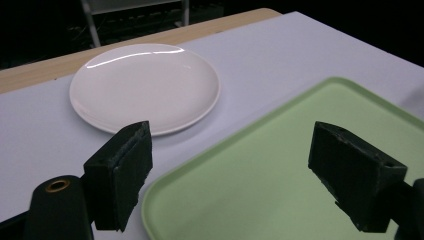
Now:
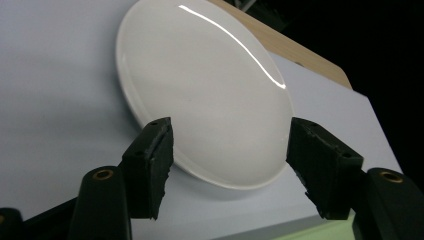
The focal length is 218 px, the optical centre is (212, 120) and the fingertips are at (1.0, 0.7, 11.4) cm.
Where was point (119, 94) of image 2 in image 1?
[87, 125]
